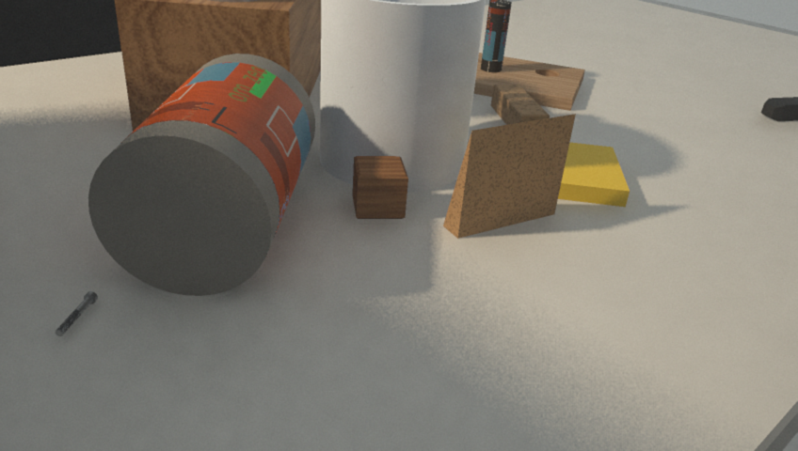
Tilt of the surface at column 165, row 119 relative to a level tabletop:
15 deg
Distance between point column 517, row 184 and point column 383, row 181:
6.5 centimeters
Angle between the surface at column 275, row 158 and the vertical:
28 deg
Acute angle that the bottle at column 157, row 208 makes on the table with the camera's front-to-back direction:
0 deg
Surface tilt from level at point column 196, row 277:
90 deg
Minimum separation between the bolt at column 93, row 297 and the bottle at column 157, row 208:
1.4 centimeters
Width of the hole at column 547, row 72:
2.0 centimeters
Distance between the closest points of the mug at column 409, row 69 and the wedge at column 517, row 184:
3.6 centimeters
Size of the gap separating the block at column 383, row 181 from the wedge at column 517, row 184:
1.9 centimeters
